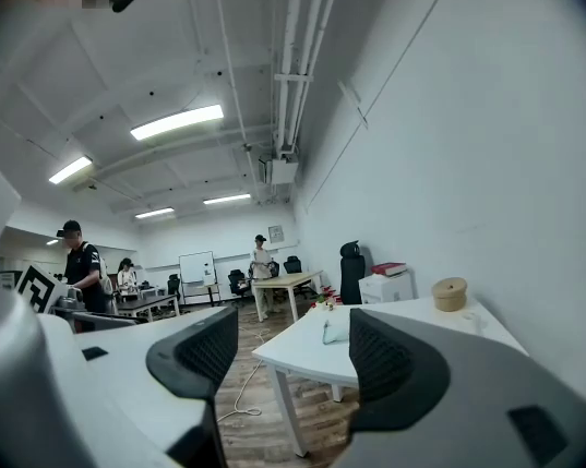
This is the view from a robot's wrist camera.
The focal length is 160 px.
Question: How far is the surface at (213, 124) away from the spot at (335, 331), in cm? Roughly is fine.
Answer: 344 cm

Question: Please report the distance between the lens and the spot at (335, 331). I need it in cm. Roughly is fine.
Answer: 63 cm

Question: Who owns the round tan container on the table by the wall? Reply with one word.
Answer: Unknown

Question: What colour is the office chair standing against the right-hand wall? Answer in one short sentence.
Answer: The office chair is black.

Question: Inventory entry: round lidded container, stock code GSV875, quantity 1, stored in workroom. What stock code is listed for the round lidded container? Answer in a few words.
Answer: Stock code GSV875

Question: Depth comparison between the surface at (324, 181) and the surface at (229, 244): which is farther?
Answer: the surface at (229, 244)

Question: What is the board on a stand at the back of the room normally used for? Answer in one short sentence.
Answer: It is normally used for writing or drawing on with markers.

